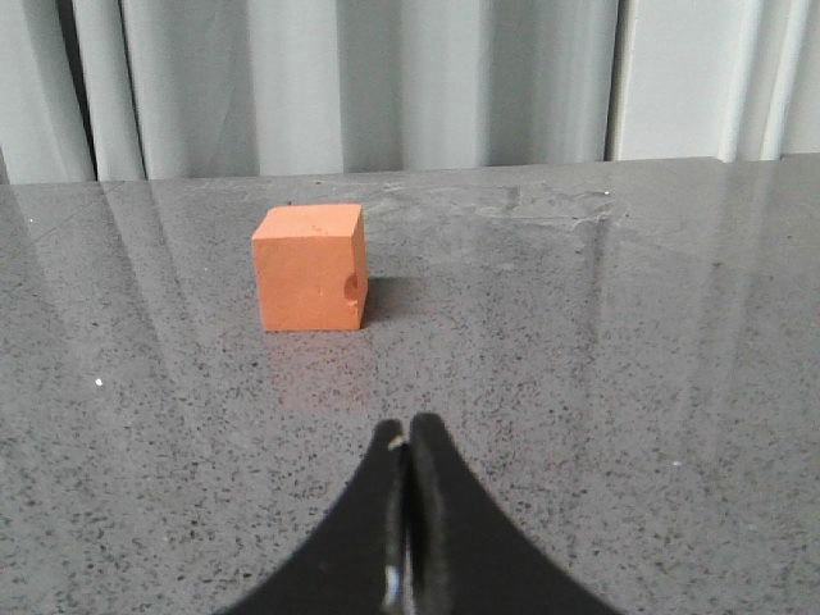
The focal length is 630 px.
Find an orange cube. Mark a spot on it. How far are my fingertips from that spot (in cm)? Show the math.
Where the fingertips would meet: at (422, 465), depth: about 11.7 cm
Orange cube: at (309, 246), depth: about 36.4 cm
Ahead = object depth - fingertip depth = 36.4 - 11.7 = 24.7 cm
Right of the fingertips: about -5.9 cm
Down from the fingertips: about -5.8 cm
Distance = sqrt(ahead^2 + right^2 + down^2) = sqrt(24.7^2 + (-5.9)^2 + (-5.8)^2) = 26.0 cm
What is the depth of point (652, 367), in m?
0.335
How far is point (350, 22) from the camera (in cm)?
65.9
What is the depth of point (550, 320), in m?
0.386
